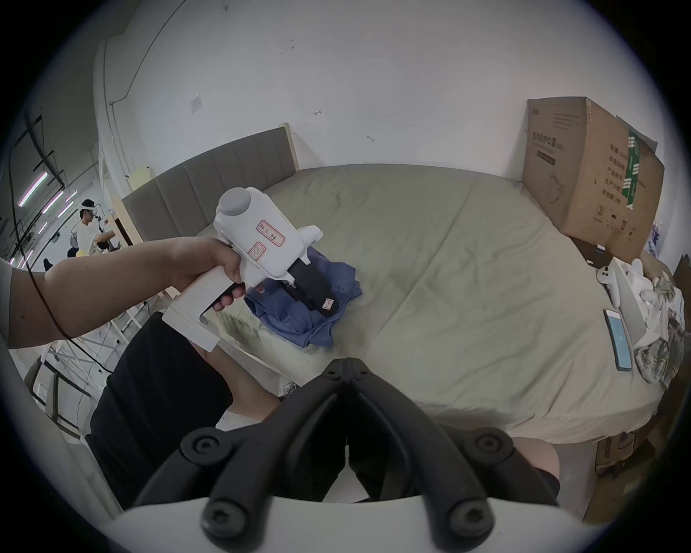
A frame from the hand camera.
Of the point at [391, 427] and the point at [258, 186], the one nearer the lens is the point at [391, 427].
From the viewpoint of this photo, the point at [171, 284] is 0.196 m away.
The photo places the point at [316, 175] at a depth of 1.116 m.
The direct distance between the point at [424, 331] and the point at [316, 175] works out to 1.106 m.
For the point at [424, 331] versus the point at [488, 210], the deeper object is the point at [488, 210].
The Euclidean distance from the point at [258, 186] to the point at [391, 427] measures 1.322 m.
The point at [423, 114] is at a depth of 0.842 m.
